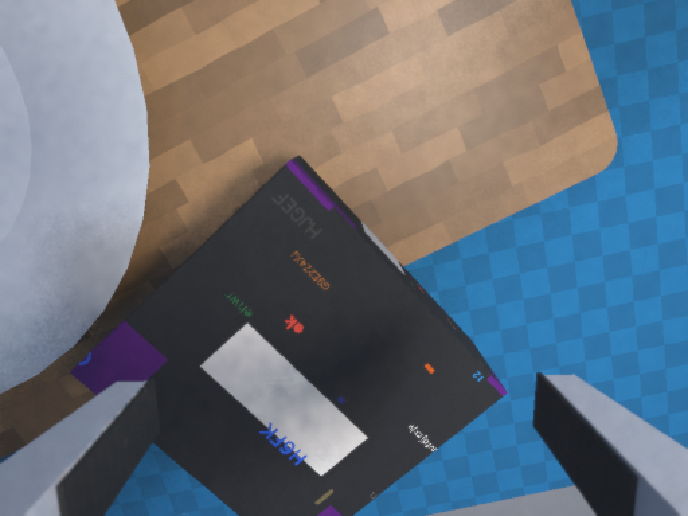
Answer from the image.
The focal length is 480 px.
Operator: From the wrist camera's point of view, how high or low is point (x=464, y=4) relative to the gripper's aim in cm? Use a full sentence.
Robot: On the wrist cam picture, point (x=464, y=4) is away from where the fingers aim, vertically, by 11.9 centimetres up.
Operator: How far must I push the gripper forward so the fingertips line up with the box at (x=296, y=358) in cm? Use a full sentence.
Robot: Looking down the gripper's axis, the fingertips are behind the box at (x=296, y=358) by 7.4 centimetres.
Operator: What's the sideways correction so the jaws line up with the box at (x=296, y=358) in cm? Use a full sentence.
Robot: Seen from the wrist camera, the box at (x=296, y=358) is offset from the fingertips by 1.9 centimetres to the left.
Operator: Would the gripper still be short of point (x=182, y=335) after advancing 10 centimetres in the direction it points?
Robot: No
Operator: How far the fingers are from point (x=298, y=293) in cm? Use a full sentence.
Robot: From the fingertips, the distance to point (x=298, y=293) comes to 7.5 centimetres.
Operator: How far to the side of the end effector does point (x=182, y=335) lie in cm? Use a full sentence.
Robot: To line the gripper up with point (x=182, y=335), it needs to move 6.1 centimetres to the left.
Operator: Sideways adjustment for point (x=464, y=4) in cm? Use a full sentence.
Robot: The side-to-side move that centers the gripper on point (x=464, y=4) is 5.2 centimetres to the right.
